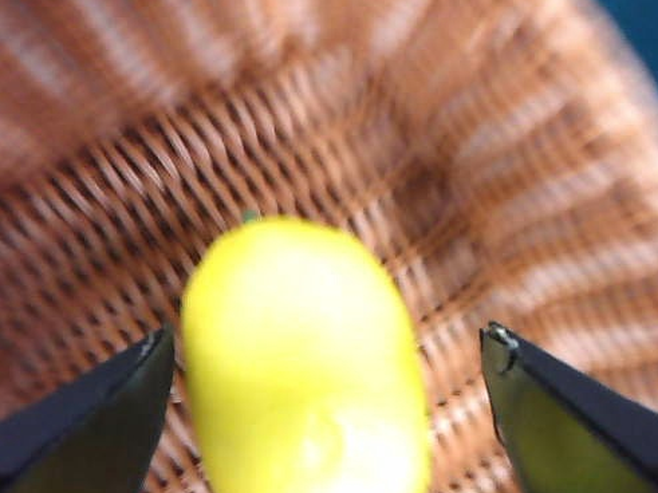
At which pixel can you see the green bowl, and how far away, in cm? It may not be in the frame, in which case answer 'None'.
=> None
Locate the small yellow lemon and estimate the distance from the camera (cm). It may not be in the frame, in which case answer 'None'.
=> (304, 383), 12 centimetres
